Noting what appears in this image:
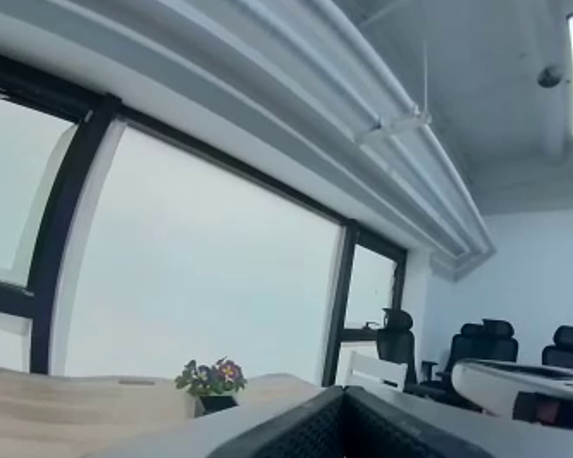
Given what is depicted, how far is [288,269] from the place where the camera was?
164.1 cm

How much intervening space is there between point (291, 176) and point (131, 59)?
0.95 m

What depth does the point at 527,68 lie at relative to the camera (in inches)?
58.90

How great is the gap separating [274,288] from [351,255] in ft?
2.27

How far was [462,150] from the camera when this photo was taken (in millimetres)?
2863

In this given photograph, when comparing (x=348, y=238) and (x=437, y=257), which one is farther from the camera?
(x=437, y=257)

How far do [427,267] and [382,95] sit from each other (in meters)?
1.82

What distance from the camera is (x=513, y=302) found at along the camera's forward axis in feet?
7.05

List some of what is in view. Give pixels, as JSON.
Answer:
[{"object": "windows", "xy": [176, 290]}]

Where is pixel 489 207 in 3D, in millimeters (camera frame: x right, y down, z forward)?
(2602, -356, 2749)

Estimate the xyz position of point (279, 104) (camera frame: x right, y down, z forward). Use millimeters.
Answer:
(-47, -623, 1265)

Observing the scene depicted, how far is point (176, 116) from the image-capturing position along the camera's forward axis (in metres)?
1.14

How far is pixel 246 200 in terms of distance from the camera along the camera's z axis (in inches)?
59.66

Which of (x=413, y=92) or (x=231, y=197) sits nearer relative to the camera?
(x=231, y=197)

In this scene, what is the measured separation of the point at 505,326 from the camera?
1.65 m

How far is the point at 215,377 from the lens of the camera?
2.126 ft

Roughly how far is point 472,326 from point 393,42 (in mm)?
2846

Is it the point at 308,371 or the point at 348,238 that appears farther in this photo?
the point at 348,238
